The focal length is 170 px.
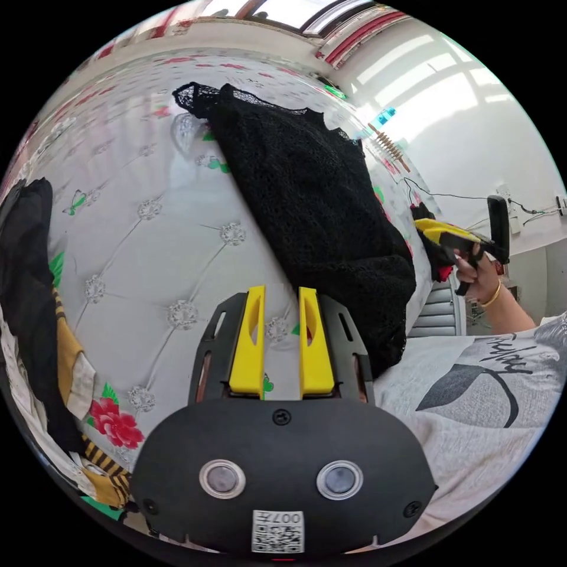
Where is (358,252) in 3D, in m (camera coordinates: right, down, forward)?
(0.131, -0.065, 0.276)

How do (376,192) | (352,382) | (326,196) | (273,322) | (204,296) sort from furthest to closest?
1. (376,192)
2. (326,196)
3. (273,322)
4. (204,296)
5. (352,382)

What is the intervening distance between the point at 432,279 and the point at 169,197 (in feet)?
2.80

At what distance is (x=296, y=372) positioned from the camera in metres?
0.21

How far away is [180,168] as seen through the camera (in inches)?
6.91

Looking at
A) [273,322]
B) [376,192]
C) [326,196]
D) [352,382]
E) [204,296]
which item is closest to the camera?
[352,382]

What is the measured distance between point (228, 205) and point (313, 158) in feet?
0.65

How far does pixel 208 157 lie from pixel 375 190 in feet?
1.52

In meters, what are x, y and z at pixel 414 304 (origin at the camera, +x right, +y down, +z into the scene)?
(0.382, 0.046, 0.402)

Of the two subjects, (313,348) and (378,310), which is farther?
(378,310)

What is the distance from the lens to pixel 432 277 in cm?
52.9

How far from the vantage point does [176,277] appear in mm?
161

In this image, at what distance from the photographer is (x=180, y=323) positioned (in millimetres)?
156

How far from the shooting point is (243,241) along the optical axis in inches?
8.06

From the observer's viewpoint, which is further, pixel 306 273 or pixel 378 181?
pixel 378 181

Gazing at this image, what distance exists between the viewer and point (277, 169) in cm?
22.9

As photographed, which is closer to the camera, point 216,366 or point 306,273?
point 216,366

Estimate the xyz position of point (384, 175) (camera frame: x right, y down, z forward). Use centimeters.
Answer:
(39.9, -45.3, 50.3)

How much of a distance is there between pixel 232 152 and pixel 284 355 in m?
0.31

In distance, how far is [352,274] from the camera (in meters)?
0.23

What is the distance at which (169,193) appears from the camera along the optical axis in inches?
6.55

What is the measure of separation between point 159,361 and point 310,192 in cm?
32.2

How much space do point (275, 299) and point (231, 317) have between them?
12.3 centimetres
